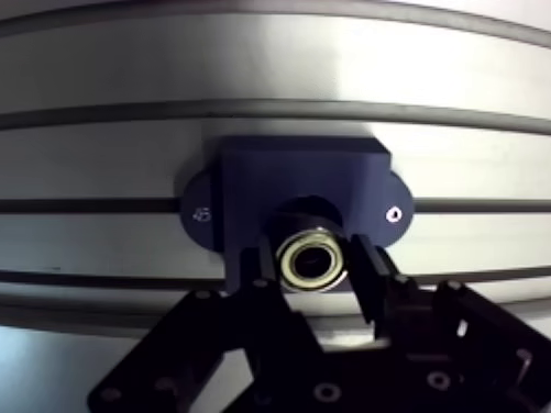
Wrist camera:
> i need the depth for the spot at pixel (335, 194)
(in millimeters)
Approx. 188 mm
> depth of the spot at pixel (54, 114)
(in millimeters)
Approx. 191 mm
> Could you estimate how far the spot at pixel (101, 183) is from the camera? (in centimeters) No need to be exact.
Approx. 20 cm
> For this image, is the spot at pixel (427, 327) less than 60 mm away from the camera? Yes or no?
No
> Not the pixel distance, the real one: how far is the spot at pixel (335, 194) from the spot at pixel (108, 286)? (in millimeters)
Approx. 145 mm
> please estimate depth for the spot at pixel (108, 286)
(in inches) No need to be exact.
Approx. 9 in
